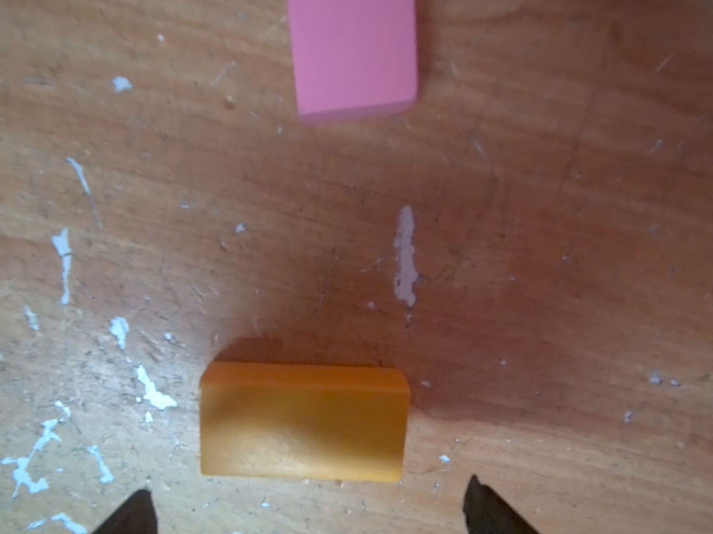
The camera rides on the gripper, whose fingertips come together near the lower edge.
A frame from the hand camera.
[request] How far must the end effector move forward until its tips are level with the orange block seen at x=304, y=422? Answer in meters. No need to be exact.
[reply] 0.02 meters forward.
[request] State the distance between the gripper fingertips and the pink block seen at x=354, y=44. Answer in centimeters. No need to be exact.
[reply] The fingertips are 11 centimeters from the pink block seen at x=354, y=44.
